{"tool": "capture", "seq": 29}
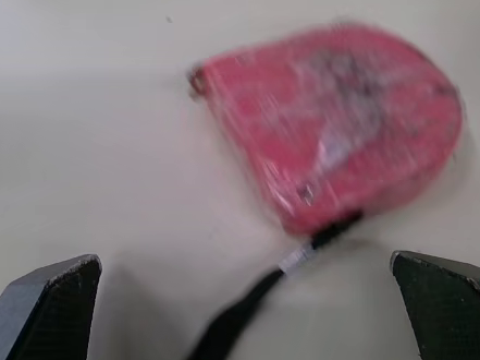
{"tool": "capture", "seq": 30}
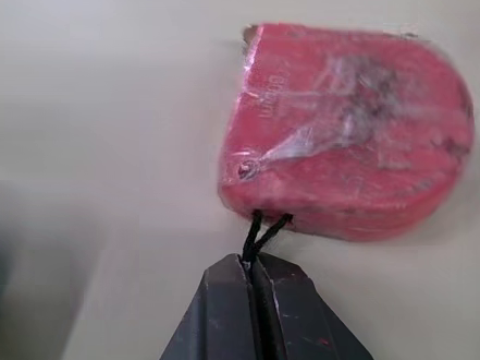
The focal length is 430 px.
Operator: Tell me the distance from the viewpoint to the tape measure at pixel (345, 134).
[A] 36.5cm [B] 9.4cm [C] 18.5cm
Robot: B
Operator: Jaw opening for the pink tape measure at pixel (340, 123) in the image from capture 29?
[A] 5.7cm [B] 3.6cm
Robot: A
